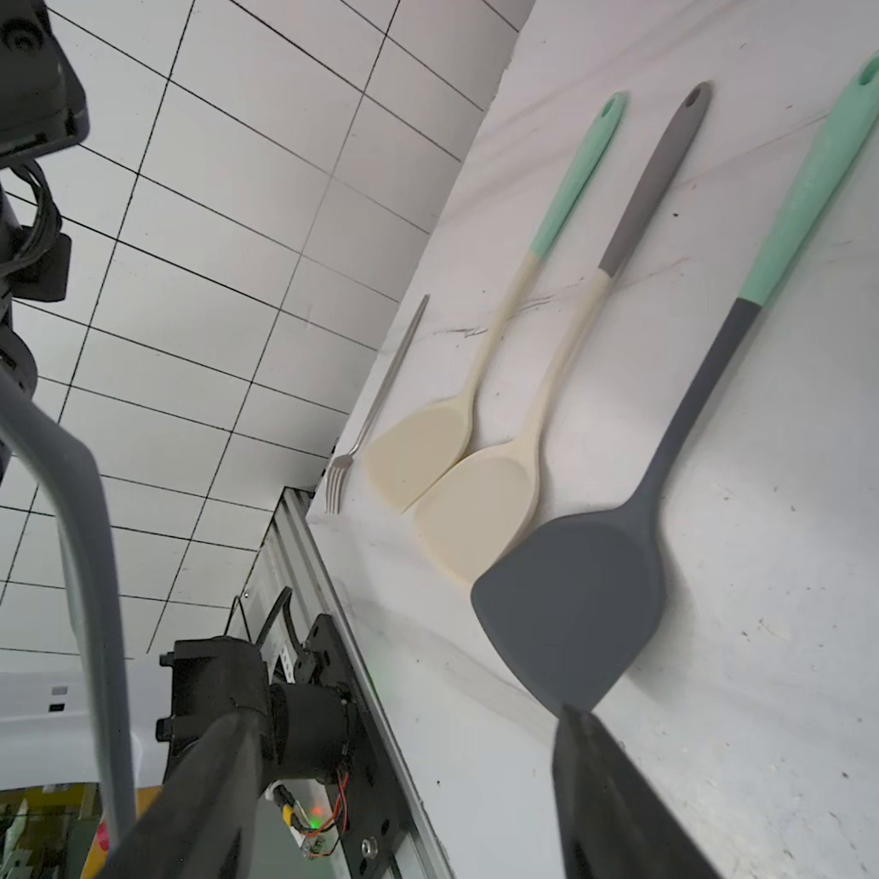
Weighing the mint green handle at [857, 109] against the spatula at [567, 602], the one closer to the hand is the spatula.
